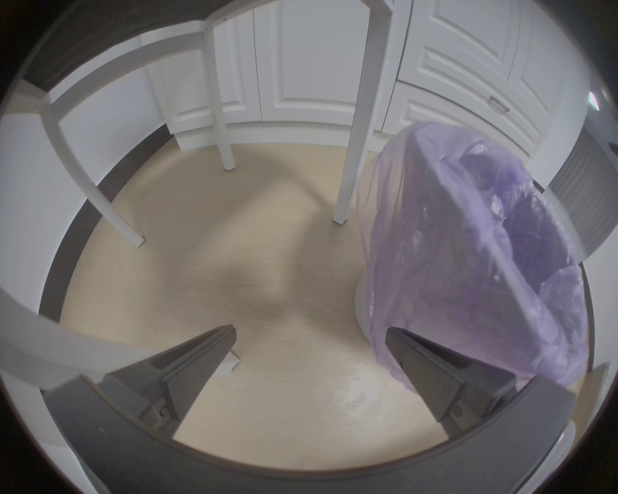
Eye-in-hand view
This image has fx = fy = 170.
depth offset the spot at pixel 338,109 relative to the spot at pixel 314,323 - 18 cm
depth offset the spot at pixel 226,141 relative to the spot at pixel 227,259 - 8 cm
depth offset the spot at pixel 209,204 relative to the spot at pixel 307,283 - 9 cm
